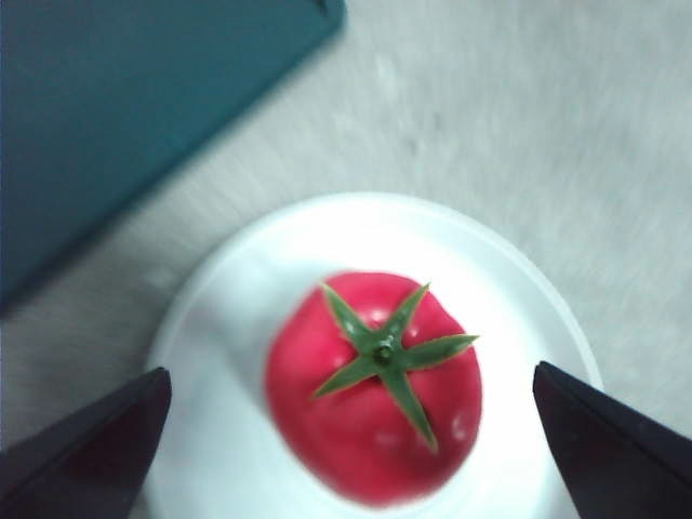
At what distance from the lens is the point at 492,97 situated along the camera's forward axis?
0.294 meters

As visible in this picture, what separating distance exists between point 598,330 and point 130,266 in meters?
0.227

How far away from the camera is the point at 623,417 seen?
0.092 metres

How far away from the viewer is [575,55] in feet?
1.037

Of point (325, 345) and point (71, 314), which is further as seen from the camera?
point (71, 314)

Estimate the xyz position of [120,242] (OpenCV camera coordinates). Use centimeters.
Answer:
(-10.9, -0.8, 23.0)

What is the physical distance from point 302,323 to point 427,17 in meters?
0.239

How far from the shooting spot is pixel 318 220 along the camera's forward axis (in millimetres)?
232

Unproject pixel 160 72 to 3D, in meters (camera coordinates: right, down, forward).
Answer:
(-0.104, -0.101, 0.266)

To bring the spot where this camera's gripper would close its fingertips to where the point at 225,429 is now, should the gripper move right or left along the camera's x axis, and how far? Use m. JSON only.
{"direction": "left", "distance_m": 0.053}

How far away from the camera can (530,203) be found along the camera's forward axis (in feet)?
0.880

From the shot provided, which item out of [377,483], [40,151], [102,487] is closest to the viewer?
[102,487]

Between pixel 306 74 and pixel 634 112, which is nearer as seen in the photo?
pixel 306 74

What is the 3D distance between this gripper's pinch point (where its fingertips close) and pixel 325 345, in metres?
0.032

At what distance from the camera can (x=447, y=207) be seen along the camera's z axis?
0.853 feet

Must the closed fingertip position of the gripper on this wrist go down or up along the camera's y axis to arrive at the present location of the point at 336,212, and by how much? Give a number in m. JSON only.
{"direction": "up", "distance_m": 0.052}

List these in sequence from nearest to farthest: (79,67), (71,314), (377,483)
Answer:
(377,483) < (71,314) < (79,67)

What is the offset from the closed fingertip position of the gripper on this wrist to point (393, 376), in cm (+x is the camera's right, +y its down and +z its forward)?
(1.1, 0.5, 2.4)

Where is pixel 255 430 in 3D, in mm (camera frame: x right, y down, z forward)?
(-40, 70, 203)

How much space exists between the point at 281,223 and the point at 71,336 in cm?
10.2

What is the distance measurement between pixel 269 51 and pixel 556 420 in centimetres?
24.7

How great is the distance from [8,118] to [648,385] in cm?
33.9

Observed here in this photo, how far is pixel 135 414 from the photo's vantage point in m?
0.105

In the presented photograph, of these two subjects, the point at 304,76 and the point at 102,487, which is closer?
the point at 102,487

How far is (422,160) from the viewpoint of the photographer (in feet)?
0.886

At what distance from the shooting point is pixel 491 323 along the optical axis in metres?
0.234

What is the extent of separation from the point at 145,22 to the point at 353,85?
121 mm
